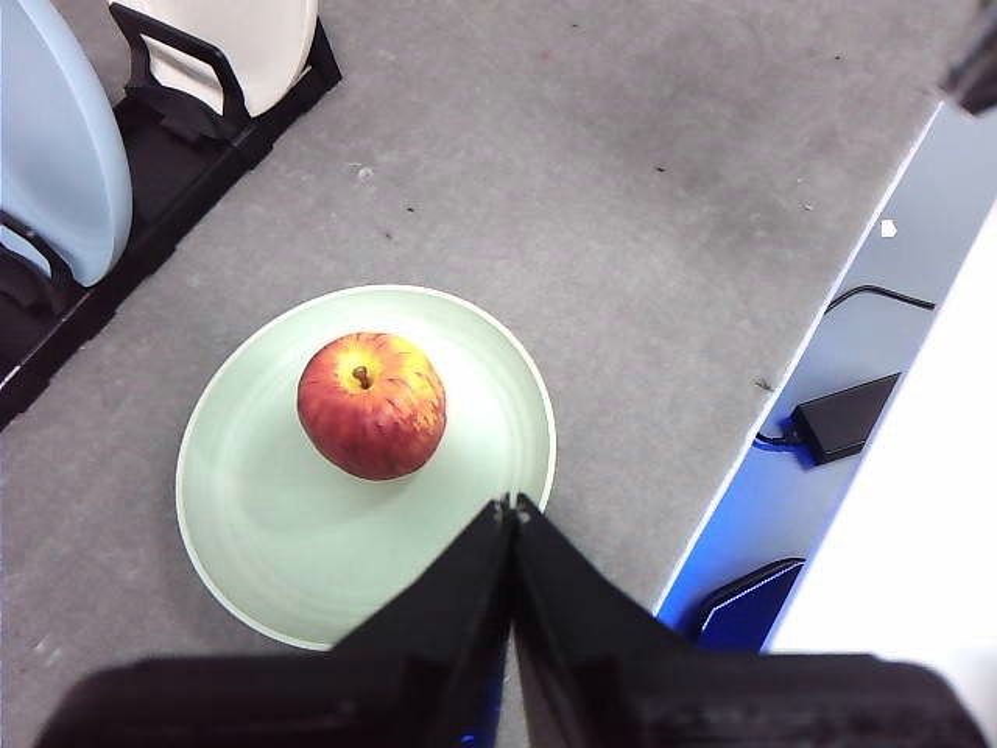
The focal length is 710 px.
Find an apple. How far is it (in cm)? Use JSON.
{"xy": [371, 398], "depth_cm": 32.9}
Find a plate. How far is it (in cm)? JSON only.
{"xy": [302, 546], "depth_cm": 37.1}
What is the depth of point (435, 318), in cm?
40.7
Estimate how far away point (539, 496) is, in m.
0.361
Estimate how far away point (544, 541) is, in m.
0.108
